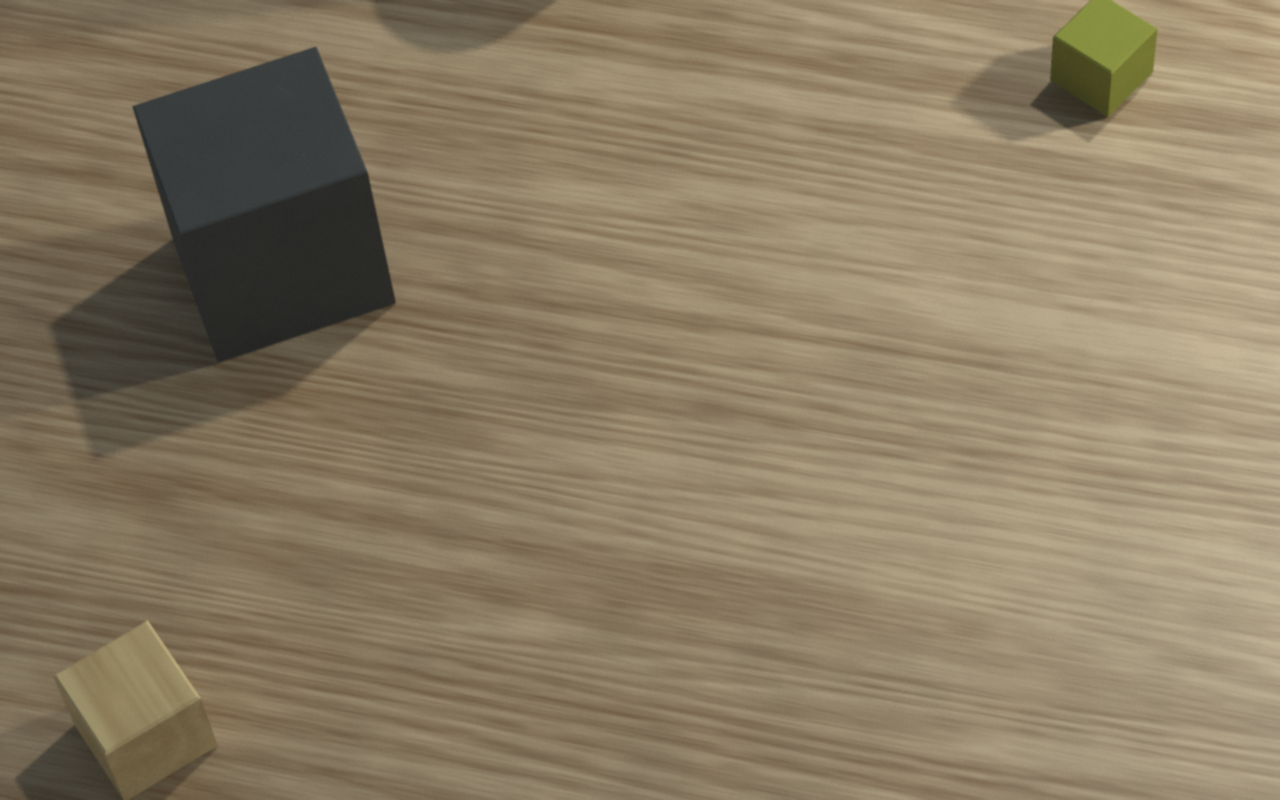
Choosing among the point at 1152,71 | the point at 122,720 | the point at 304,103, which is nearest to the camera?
the point at 122,720

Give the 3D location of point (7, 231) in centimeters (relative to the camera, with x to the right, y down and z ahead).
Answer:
(-28.0, -7.5, 152.9)

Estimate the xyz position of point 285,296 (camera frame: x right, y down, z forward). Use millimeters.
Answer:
(-150, -44, 1462)

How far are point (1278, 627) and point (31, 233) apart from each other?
22.39 inches

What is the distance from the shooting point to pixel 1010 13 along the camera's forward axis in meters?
1.560

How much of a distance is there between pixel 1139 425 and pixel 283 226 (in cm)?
36.5

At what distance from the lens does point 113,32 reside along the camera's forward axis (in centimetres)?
158.7

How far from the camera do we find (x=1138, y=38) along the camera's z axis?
1.507 m

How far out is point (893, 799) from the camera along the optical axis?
135.3 centimetres

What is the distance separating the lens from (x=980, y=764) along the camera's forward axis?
1.359 meters

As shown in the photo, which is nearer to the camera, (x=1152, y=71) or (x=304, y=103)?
(x=304, y=103)

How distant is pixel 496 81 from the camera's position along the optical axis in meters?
1.558

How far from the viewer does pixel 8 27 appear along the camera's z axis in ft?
5.223

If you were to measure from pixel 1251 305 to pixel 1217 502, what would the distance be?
9.9 cm

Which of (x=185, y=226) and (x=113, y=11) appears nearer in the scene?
(x=185, y=226)

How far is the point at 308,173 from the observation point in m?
1.415

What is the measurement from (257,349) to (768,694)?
0.277 metres
